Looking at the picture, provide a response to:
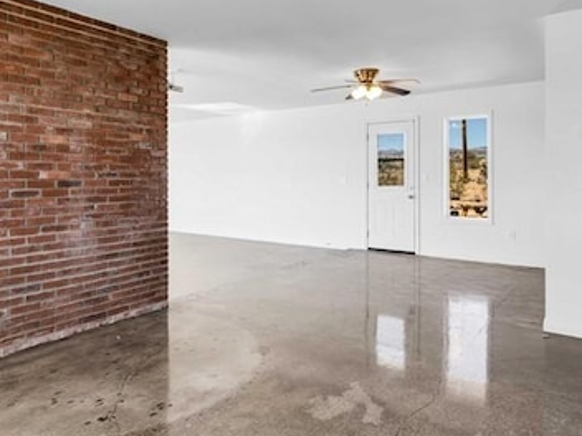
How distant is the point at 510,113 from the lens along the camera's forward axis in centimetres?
706

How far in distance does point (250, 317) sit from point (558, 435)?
2558 mm

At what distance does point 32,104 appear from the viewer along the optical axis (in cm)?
362

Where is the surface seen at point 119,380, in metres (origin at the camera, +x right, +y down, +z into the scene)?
(-1.06, 1.00, 3.17)

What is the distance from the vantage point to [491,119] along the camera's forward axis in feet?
23.7

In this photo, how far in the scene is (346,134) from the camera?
28.1ft

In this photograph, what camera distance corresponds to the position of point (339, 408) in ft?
9.29

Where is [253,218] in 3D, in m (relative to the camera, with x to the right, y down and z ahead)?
(-0.73, 0.00, 9.82)

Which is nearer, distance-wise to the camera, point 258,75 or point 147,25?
point 147,25

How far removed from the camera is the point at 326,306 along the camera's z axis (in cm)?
499

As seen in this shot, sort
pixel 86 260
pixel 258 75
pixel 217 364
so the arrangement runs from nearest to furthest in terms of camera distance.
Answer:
1. pixel 217 364
2. pixel 86 260
3. pixel 258 75

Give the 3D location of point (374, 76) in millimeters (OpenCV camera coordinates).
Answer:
(931, -1599, 5780)

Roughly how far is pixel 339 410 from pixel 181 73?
4.55 m

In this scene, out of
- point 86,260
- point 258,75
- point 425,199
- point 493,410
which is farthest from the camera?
point 425,199

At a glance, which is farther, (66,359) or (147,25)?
(147,25)

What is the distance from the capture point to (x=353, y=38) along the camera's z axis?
15.4 ft

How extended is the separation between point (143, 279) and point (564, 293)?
350cm

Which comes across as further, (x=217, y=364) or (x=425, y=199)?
(x=425, y=199)

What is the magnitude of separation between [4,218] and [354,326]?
9.23ft

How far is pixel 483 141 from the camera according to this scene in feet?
24.1

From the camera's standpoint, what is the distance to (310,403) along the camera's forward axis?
2887 mm

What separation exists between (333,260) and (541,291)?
9.34ft

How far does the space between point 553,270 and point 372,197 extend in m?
4.30
